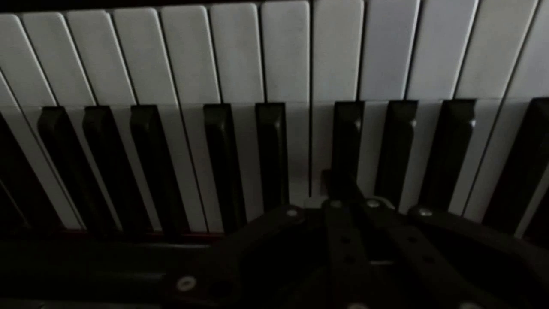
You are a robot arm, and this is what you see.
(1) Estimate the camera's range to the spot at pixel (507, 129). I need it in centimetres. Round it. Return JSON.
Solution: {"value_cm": 16}
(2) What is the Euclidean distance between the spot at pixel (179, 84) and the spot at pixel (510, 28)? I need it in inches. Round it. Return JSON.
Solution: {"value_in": 6}
